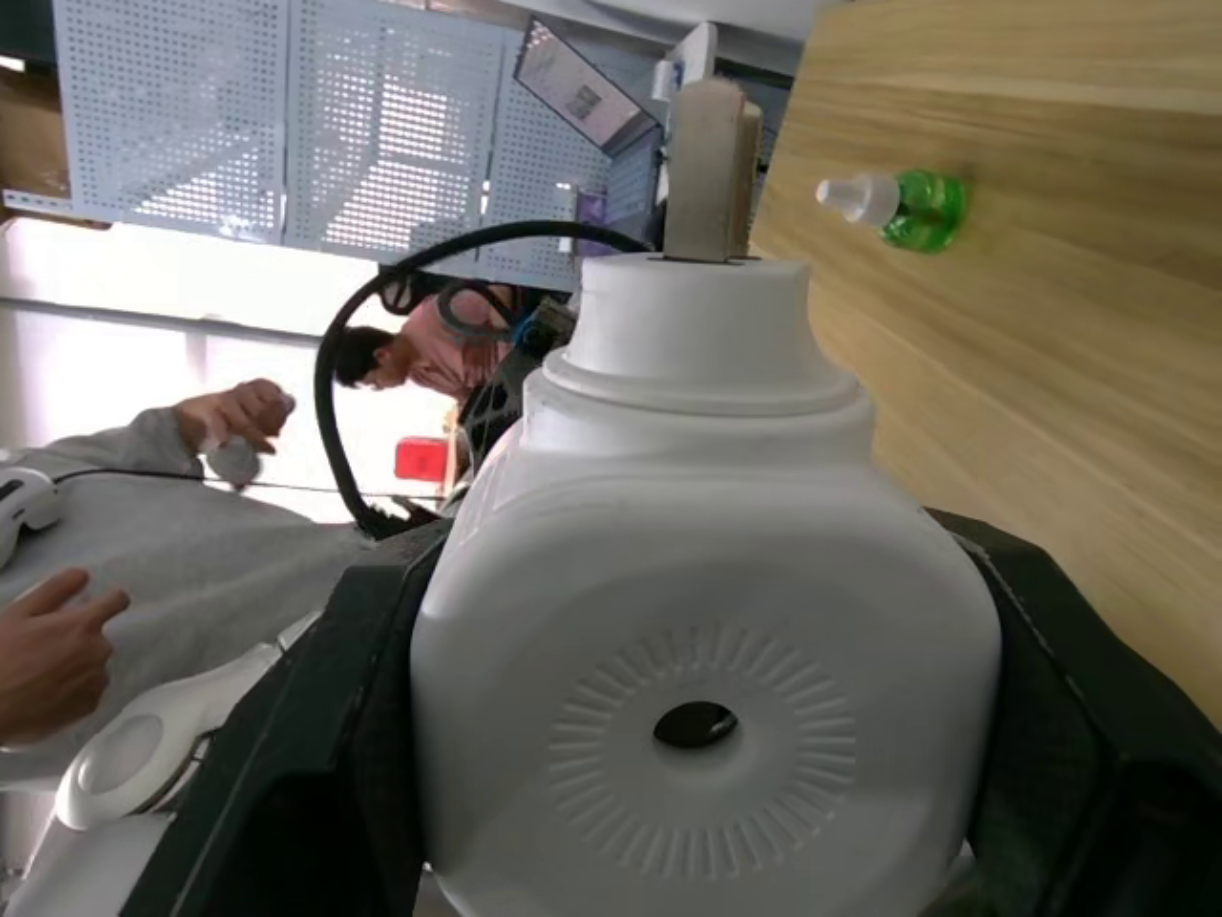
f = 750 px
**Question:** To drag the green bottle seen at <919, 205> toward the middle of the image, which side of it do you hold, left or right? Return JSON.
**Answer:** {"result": "left"}

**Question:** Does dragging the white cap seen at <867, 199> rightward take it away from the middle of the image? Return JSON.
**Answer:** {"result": "yes"}

